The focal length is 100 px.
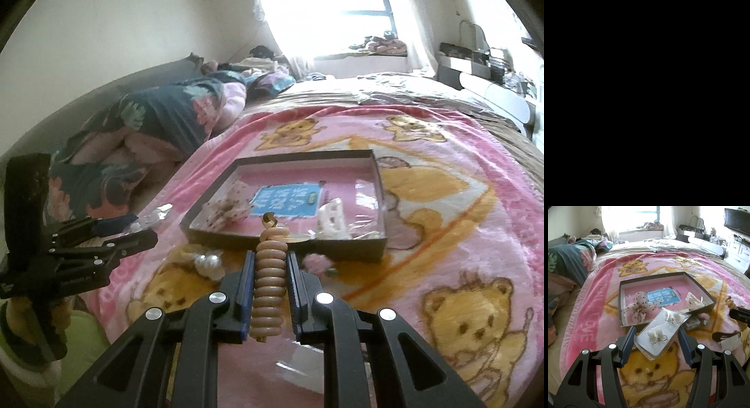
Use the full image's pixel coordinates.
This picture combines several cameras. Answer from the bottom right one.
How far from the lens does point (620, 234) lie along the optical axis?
6.630 ft

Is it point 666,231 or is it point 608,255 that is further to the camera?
point 666,231

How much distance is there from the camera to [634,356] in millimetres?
202

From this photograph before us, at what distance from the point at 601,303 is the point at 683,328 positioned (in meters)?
0.333

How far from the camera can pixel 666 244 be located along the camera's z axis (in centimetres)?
107.9

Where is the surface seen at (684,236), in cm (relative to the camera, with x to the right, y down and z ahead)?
(93.1, -192.4, 196.2)

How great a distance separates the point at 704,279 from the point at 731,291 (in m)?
0.169

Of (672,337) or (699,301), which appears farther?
(699,301)

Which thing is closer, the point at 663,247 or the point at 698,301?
the point at 698,301

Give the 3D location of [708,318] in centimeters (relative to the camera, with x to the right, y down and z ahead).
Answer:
(16.4, 3.2, 22.6)

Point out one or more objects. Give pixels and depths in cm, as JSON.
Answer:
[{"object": "earring card", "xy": [662, 333], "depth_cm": 10.8}, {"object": "dotted bow", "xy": [639, 307], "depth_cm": 28.3}, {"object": "box", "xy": [699, 288], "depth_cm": 33.4}]

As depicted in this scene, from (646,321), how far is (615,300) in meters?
0.161

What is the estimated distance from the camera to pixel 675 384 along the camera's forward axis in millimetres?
148

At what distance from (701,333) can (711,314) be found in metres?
0.097

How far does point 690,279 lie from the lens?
0.383 m

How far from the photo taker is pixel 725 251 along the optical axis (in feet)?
3.586

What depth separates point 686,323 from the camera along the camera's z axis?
22.9cm

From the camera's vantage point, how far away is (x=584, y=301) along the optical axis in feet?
1.186
